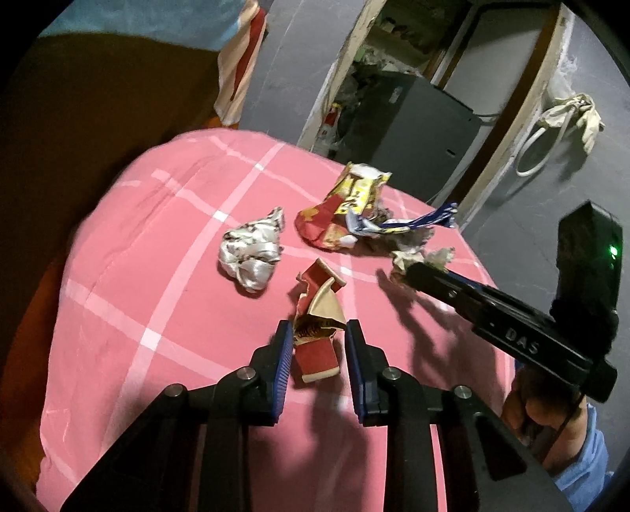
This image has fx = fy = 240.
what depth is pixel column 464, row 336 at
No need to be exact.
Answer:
19 centimetres.
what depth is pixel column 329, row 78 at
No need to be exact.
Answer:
53 centimetres.
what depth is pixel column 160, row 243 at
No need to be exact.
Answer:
13 centimetres.
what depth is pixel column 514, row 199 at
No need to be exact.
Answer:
72 centimetres.
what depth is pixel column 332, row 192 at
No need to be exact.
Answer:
24 centimetres.
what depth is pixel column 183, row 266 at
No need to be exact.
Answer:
13 centimetres.
